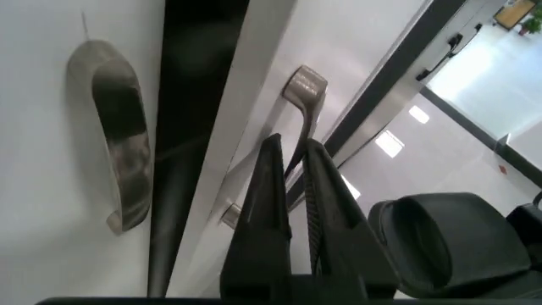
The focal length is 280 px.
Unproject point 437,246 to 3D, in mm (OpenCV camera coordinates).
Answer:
(140, 74, 228)

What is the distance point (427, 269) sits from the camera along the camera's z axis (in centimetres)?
22.5

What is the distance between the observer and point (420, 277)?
220 mm

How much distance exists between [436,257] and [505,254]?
0.05 meters

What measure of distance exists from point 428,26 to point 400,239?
0.31m

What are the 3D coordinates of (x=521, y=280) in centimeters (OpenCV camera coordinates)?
(19.8, 9.7, 21.5)

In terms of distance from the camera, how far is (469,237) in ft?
0.74

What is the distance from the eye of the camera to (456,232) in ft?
0.74

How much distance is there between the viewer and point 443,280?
8.40 inches

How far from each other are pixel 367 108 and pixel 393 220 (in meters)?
0.30

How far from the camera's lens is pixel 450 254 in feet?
0.71

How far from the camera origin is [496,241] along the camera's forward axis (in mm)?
226

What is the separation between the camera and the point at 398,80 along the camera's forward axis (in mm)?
483

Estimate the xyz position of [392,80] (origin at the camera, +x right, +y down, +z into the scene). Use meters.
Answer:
(0.207, -0.130, 0.463)

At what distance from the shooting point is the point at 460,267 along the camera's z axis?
212 millimetres

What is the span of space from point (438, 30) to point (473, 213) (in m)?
0.30
